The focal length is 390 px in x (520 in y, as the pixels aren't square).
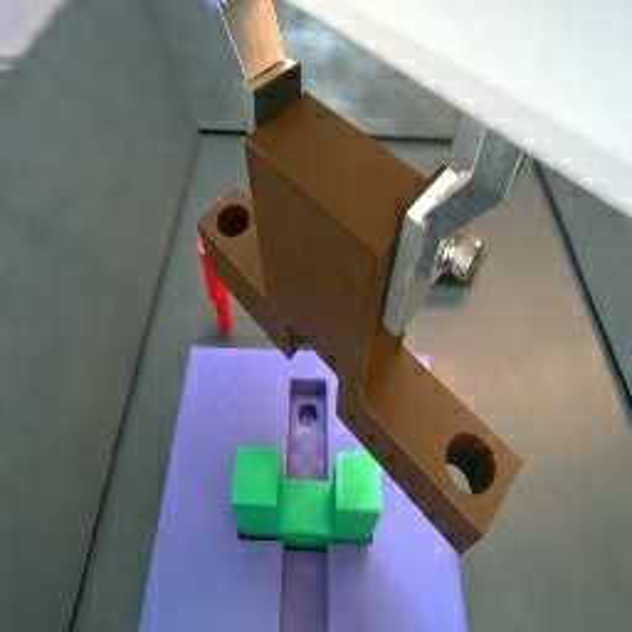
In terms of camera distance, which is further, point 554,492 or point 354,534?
point 554,492

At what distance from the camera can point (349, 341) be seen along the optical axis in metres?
0.162

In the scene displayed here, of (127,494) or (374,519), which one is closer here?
(374,519)

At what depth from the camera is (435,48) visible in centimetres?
6.9

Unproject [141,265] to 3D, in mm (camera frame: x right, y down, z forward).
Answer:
(-200, -48, 463)

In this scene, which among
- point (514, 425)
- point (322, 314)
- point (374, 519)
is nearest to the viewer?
point (322, 314)

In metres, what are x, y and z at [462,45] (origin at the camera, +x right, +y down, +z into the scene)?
(0.027, -0.035, 0.066)

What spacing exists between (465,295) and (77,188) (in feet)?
1.512

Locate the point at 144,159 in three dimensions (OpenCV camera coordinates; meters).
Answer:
(-0.219, -0.160, 0.512)

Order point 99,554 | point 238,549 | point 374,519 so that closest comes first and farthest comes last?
point 374,519
point 238,549
point 99,554

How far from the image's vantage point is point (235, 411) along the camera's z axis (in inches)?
13.59

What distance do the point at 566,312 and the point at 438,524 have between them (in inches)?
15.47

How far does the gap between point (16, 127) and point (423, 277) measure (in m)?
0.438

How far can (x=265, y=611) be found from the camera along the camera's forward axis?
0.274 metres

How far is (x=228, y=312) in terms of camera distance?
43.5 cm

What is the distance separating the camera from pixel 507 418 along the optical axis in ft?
1.327

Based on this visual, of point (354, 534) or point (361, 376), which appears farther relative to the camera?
point (354, 534)

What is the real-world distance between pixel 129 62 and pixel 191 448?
1.442 ft

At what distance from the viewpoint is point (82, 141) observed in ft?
1.449

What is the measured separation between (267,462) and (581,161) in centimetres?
23.9

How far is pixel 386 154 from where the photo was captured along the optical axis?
0.143 metres

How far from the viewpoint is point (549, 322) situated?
1.519 ft

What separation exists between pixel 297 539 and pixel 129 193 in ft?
1.217
